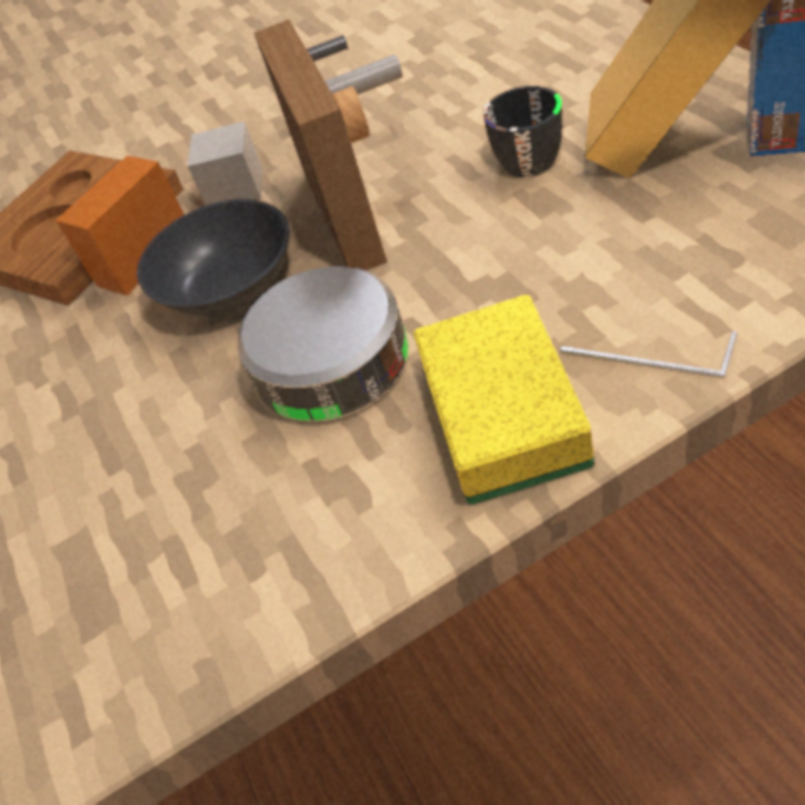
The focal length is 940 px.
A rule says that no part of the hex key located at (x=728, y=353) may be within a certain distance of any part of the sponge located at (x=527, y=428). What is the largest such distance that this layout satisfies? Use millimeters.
7 mm.
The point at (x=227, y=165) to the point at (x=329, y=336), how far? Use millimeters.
193 mm.
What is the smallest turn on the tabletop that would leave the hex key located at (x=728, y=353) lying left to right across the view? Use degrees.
24 degrees.
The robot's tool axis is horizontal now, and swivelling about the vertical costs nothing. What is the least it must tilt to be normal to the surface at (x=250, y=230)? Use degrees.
39 degrees.
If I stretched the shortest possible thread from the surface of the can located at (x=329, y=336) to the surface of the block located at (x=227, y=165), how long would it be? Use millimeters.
129 mm.
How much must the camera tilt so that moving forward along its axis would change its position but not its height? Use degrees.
47 degrees.
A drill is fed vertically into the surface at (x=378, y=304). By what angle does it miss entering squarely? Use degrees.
1 degree.
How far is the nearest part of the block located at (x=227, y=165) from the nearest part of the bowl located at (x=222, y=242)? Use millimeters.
34 mm.
